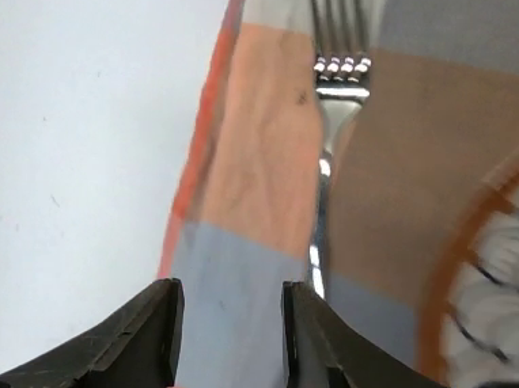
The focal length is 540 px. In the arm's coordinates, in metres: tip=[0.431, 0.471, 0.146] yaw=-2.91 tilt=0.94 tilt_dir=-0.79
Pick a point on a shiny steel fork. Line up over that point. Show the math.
Shiny steel fork: at (343, 63)
Spot straight below the gripper: (380, 247)
Offset right in the image ≈ -0.018 m
Offset up in the image ≈ 0.081 m
Image right, in the arm's axes = (cos(yaw), sin(yaw)) = (cos(-2.91), sin(-2.91)) = (-0.973, -0.230)
Image up, in the arm's axes = (-sin(yaw), cos(yaw)) = (0.230, -0.973)
Move = offset right * image right + offset up * image up = -0.018 * (-0.973, -0.230) + 0.081 * (0.230, -0.973) = (0.036, -0.075) m
New position = tip + move = (0.431, 0.471) + (0.036, -0.075) = (0.467, 0.396) m
Distance to move = sqrt(0.036^2 + (-0.075)^2) = 0.083 m
Lined up to begin with (within 0.02 m)? 0.083 >= 0.02, so no
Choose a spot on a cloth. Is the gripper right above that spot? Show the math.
Cloth: at (515, 12)
Spot straight below the gripper: (380, 247)
Offset right in the image ≈ 0.051 m
Offset up in the image ≈ 0.092 m
Image right, in the arm's axes = (cos(yaw), sin(yaw)) = (cos(-2.91), sin(-2.91)) = (-0.973, -0.230)
Image up, in the arm's axes = (-sin(yaw), cos(yaw)) = (0.230, -0.973)
Move = offset right * image right + offset up * image up = 0.051 * (-0.973, -0.230) + 0.092 * (0.230, -0.973) = (-0.028, -0.101) m
New position = tip + move = (0.431, 0.471) + (-0.028, -0.101) = (0.403, 0.370) m
Distance to move = sqrt((-0.028)^2 + (-0.101)^2) = 0.105 m
Lined up (within 0.02 m)? 0.105 >= 0.02, so no
